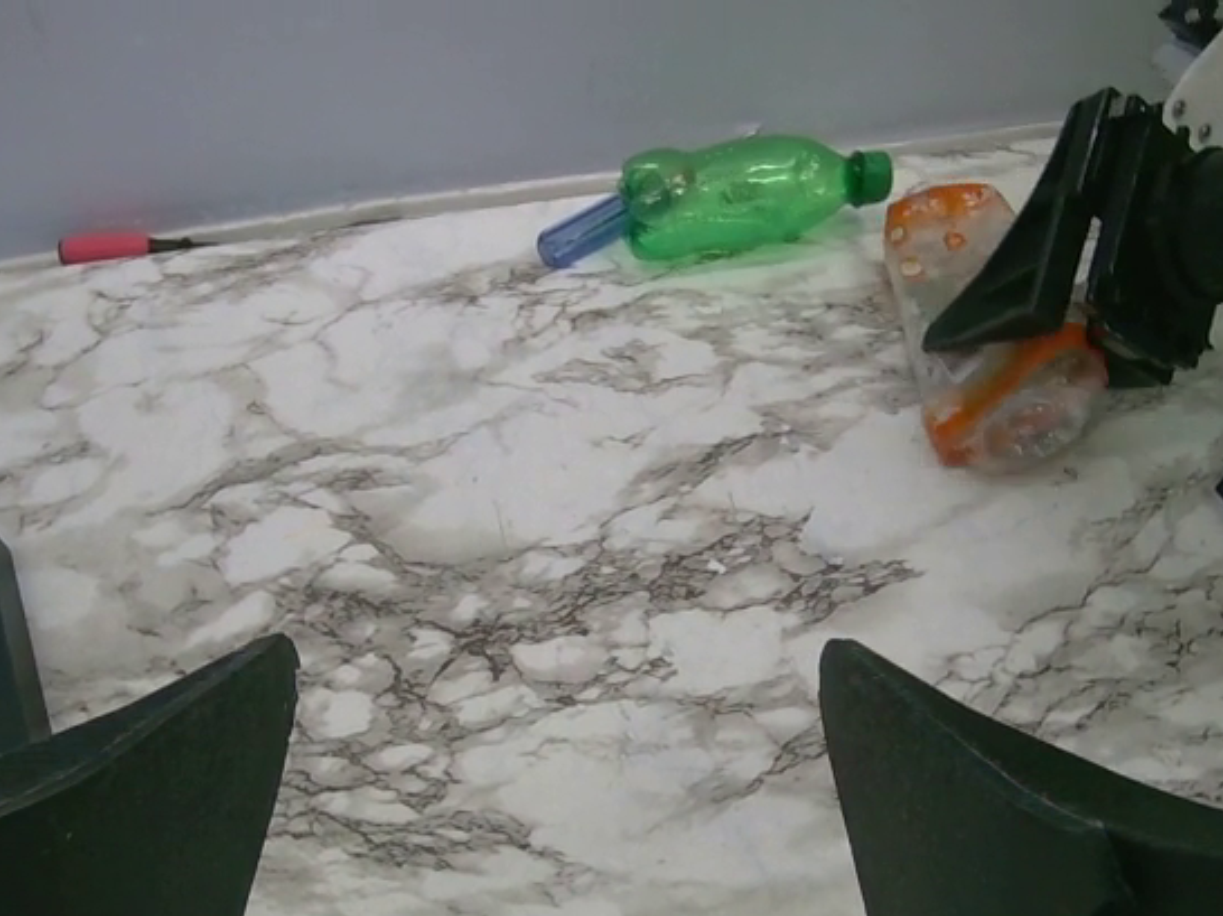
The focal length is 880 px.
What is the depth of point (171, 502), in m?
0.427
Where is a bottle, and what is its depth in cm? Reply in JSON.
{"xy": [735, 195], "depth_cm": 50.9}
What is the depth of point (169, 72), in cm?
50.4
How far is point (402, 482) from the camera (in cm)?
43.2
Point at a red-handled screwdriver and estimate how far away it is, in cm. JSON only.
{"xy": [104, 245], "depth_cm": 55.3}
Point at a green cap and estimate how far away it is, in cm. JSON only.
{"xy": [870, 166], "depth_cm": 51.3}
